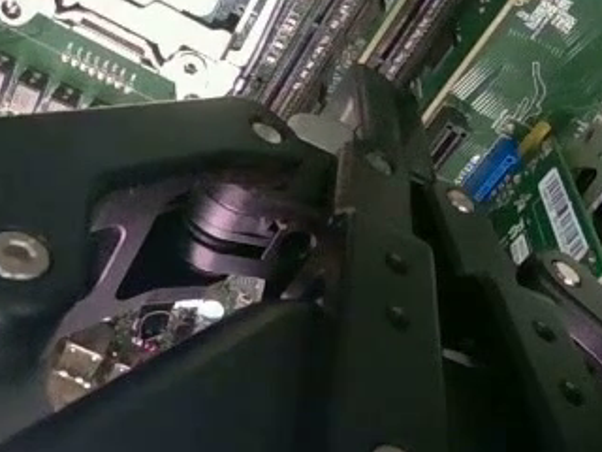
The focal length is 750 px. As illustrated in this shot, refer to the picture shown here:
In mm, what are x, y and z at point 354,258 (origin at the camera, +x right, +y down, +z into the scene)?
(7, 4, 94)

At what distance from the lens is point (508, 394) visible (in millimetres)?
90

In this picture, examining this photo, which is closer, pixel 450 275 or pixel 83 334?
pixel 450 275

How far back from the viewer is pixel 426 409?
3.00 inches

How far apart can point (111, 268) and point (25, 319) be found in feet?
0.101

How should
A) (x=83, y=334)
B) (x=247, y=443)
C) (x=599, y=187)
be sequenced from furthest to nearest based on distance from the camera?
(x=83, y=334)
(x=599, y=187)
(x=247, y=443)

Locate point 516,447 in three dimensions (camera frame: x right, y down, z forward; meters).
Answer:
(0.024, 0.024, 0.084)

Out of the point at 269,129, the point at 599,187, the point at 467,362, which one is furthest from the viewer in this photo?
the point at 599,187

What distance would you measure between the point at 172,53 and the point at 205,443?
154 mm

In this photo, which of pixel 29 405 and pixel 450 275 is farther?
pixel 450 275

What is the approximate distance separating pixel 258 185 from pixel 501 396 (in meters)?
0.047

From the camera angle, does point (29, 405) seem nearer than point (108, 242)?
Yes

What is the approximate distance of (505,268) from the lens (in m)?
0.119

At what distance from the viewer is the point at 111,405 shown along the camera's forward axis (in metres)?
0.069

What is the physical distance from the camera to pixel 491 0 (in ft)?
0.552

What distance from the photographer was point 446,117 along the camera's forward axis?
0.207 metres

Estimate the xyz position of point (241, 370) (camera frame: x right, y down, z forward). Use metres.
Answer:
(-0.006, 0.015, 0.079)

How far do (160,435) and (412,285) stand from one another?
1.54 inches

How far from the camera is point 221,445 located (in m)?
0.070

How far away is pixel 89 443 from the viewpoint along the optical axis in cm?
6.4

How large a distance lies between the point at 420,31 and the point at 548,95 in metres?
0.043

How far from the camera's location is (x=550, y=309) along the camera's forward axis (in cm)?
10.6
